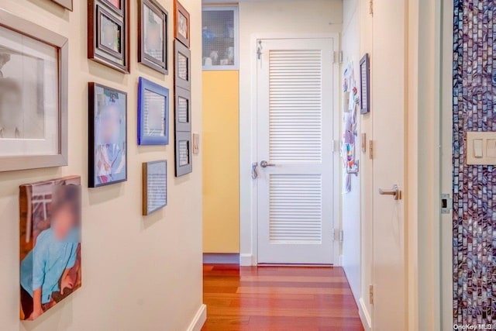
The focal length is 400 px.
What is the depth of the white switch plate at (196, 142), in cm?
235.9
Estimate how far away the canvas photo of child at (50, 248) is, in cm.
93.0
